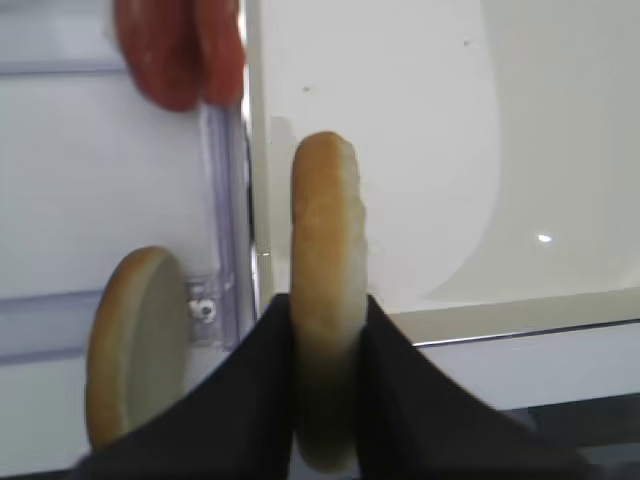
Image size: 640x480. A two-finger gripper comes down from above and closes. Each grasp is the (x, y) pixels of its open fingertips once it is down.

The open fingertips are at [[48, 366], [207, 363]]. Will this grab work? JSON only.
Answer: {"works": true}

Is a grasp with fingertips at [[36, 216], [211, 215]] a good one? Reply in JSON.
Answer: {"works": false, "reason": "misses"}

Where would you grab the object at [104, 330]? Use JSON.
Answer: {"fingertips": [[39, 369], [217, 330]]}

